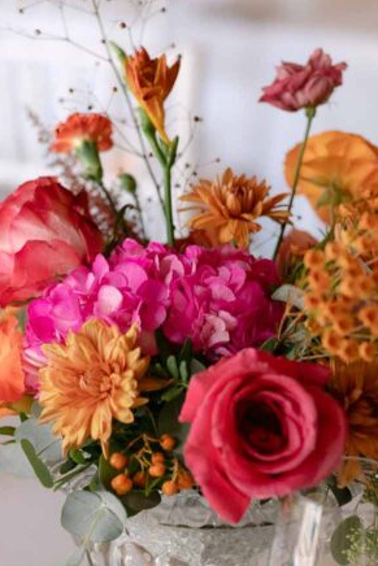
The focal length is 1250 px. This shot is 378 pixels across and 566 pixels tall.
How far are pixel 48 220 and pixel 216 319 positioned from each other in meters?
0.13

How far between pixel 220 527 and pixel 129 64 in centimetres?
30

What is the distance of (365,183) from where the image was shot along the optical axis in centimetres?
86

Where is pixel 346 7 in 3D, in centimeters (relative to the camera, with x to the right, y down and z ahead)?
(39, -69, 314)

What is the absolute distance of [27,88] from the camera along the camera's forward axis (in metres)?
2.08

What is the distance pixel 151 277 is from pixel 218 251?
0.06 meters

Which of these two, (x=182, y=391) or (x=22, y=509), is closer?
(x=182, y=391)

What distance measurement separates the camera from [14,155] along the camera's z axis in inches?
86.7

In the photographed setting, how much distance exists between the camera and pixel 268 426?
69 cm

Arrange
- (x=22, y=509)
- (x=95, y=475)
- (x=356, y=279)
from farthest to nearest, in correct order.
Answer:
(x=22, y=509) → (x=95, y=475) → (x=356, y=279)

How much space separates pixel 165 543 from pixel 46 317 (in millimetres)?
173

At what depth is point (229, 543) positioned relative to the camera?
81 centimetres

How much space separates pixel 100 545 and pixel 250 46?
2246 mm

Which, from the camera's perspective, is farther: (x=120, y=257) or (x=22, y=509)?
(x=22, y=509)

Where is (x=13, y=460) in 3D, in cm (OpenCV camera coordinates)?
(-11, 12, 81)

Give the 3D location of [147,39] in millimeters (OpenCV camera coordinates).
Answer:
(-88, -519, 2704)

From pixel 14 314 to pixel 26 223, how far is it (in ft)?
0.27

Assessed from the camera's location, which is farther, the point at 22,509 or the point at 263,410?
the point at 22,509

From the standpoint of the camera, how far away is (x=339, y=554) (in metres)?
0.70

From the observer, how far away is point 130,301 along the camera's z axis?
2.47 ft

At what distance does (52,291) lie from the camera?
0.78 metres

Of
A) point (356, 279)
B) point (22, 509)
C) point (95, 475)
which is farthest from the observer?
point (22, 509)

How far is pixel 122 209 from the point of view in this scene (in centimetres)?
87
